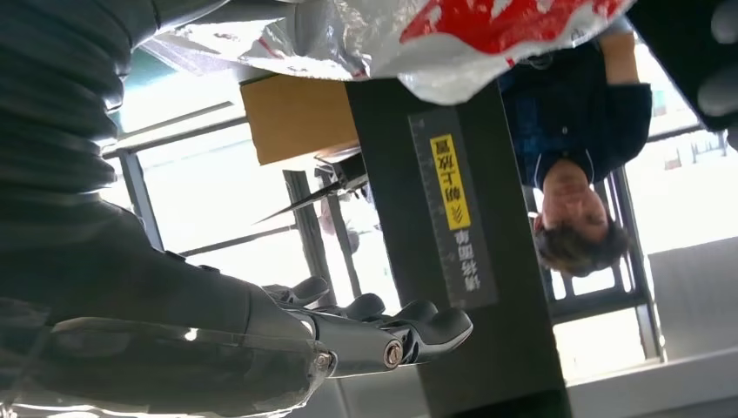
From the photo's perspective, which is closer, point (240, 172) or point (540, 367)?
point (540, 367)

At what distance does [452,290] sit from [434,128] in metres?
0.167

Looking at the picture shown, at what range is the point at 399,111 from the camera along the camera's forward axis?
380mm

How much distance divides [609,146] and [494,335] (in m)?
0.780

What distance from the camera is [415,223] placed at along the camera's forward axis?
1.268ft

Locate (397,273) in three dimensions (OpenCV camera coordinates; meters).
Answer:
(0.031, 0.061, 0.390)

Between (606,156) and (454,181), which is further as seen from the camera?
(606,156)

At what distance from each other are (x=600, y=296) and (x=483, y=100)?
2.258m

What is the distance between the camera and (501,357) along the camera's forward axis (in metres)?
0.389

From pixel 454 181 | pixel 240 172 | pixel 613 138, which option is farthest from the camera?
pixel 240 172

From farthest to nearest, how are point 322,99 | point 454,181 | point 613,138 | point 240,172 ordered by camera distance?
1. point 240,172
2. point 613,138
3. point 322,99
4. point 454,181

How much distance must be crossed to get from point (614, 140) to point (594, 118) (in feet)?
0.239

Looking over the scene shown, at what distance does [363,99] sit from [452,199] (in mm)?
137

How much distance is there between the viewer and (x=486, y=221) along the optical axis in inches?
15.00

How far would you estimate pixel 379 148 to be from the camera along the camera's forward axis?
1.260ft

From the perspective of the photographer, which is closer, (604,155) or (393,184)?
(393,184)

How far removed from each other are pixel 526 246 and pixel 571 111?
2.364 feet

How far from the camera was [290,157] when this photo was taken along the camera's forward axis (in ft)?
1.760

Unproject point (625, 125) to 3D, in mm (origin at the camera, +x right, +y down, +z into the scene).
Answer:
(641, -219, 925)

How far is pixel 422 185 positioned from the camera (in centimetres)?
38.3

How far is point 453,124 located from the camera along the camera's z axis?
376 mm

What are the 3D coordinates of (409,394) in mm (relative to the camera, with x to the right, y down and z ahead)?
(269, 1168, 2418)

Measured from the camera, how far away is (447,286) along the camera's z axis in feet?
1.275
